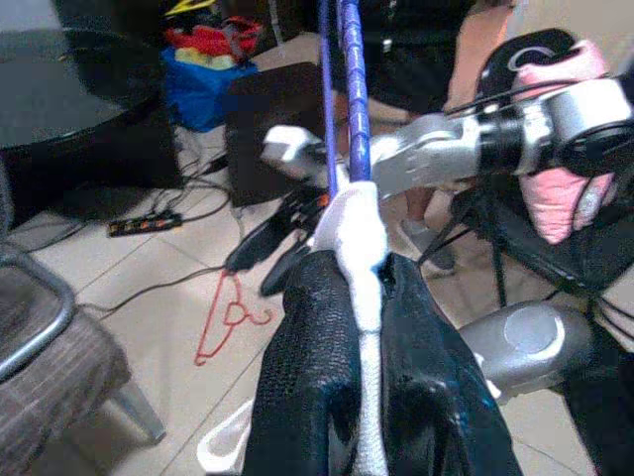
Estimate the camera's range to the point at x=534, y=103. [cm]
33.0 cm
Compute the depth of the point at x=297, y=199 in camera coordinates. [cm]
35.0 cm
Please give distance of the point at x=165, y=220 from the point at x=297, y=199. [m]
1.085 m
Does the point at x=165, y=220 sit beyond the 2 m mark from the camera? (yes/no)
no
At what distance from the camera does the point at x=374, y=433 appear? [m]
0.064 m
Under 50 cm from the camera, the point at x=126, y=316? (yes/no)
no
